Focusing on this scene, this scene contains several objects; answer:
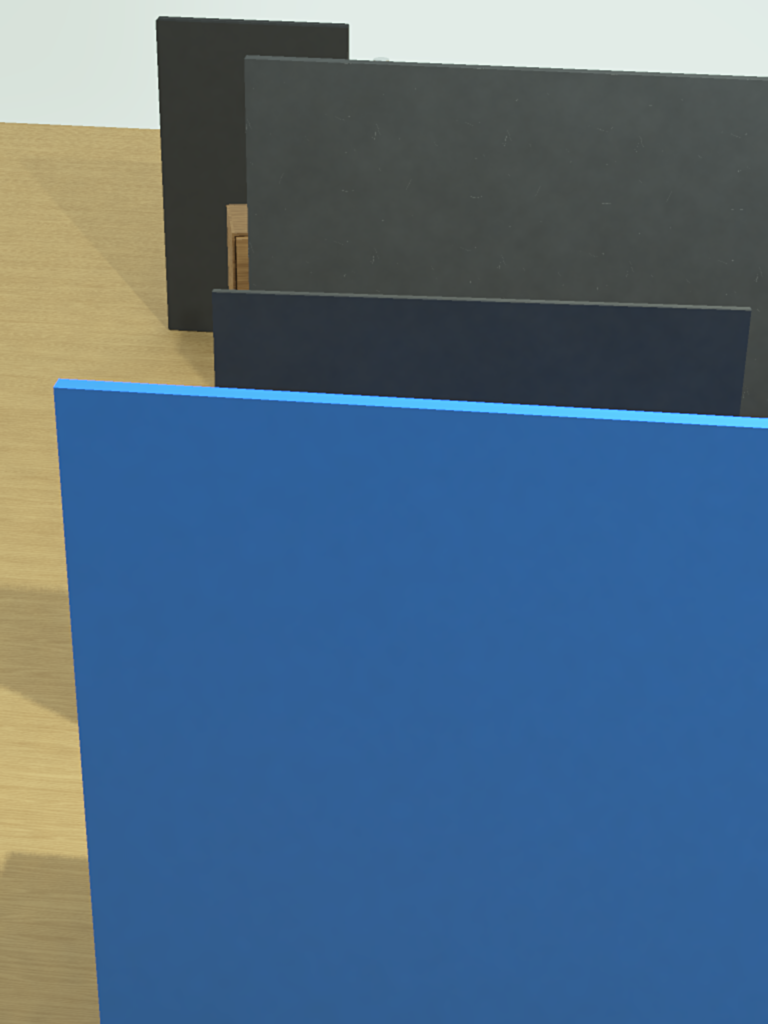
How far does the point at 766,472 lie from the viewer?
1.68 m

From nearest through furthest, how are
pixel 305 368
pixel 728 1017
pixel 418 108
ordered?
pixel 728 1017, pixel 305 368, pixel 418 108

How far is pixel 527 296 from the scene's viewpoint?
2.73 meters

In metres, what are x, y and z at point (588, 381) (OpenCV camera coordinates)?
(0.230, -0.147, 2.106)

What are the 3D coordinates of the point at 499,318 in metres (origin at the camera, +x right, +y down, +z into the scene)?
(0.128, -0.214, 2.077)

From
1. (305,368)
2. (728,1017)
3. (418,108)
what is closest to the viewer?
(728,1017)

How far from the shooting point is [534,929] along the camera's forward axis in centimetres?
195.0

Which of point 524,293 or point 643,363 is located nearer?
point 643,363

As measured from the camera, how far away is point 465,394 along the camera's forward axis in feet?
6.96

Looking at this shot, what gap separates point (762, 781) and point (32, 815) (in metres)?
1.70

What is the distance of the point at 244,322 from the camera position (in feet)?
6.88

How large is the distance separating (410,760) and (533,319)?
524mm

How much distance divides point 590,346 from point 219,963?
78.7 centimetres

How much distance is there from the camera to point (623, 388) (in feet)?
6.92

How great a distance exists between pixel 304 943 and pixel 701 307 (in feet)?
2.66

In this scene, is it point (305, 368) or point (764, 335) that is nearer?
point (305, 368)

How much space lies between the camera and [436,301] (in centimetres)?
207.2

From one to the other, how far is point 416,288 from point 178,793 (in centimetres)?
106.3

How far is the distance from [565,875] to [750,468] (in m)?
0.49

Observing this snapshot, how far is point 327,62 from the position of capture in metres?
2.60

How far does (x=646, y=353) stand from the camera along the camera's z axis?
2.09 meters

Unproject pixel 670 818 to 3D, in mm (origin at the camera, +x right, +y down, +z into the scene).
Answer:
(285, 305, 1867)
